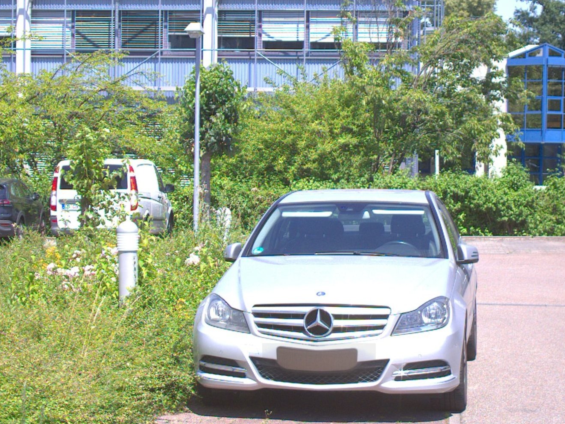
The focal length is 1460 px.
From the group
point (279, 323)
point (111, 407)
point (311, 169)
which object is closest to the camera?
point (111, 407)

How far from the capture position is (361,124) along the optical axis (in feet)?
116

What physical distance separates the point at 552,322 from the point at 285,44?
33635mm

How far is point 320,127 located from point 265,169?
1.92 m

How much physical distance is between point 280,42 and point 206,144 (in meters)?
16.1

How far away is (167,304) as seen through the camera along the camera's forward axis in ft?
36.9

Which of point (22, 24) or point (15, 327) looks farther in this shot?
point (22, 24)

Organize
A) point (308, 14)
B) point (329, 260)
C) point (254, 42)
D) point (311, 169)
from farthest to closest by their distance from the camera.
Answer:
point (254, 42) > point (308, 14) > point (311, 169) > point (329, 260)

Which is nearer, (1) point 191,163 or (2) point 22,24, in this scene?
(1) point 191,163

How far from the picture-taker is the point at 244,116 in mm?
31507

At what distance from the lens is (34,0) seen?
152 feet

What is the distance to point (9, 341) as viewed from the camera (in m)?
9.11

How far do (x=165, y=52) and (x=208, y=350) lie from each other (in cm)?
3768

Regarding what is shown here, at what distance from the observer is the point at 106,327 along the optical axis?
32.9ft

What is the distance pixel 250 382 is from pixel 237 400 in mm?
517

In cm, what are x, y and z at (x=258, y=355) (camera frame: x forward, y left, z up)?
(909, 15, -88)

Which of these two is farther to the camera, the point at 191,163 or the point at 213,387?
the point at 191,163

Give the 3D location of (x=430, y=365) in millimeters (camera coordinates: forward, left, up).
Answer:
(8988, -909, -932)

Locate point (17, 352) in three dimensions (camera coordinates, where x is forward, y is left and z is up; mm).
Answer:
(8327, 1511, -797)

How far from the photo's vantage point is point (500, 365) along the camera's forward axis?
12171mm

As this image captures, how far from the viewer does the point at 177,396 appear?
9.67m

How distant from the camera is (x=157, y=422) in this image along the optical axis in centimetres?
897

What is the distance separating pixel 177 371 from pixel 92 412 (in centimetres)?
213
